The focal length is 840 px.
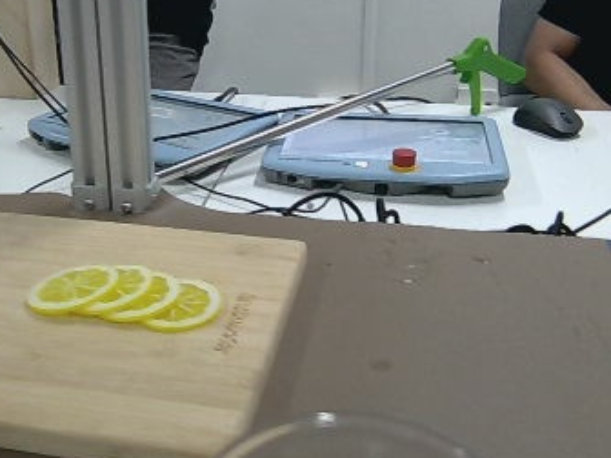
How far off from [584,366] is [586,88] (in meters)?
1.147

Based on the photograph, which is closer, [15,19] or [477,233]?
[477,233]

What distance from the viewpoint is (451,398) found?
1.598 ft

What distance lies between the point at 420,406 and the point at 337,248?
0.193 m

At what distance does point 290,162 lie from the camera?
1.019 m

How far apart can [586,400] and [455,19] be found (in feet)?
6.954

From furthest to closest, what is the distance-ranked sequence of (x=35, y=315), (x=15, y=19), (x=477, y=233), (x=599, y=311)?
(x=15, y=19) → (x=477, y=233) → (x=599, y=311) → (x=35, y=315)

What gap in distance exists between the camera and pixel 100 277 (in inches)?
21.41

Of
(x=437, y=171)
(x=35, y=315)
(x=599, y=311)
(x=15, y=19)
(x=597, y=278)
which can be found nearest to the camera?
(x=35, y=315)

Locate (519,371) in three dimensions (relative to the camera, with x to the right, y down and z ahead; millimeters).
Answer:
(126, 84, 513)

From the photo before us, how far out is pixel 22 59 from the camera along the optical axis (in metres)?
1.311

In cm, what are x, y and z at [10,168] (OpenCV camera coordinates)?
(-37.8, -7.8, 105.8)

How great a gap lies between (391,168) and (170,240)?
1.430 ft

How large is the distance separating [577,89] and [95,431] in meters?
1.325

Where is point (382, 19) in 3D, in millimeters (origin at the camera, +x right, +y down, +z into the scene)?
(231, -628, 2489)

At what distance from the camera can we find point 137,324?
512 mm

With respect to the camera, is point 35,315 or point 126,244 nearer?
point 35,315

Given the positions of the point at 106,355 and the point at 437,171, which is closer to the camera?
the point at 106,355

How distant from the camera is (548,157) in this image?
1.123m

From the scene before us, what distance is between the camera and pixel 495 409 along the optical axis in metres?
0.478

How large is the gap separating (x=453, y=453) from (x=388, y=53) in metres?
2.256

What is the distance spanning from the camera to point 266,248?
610mm

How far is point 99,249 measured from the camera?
1.970 ft
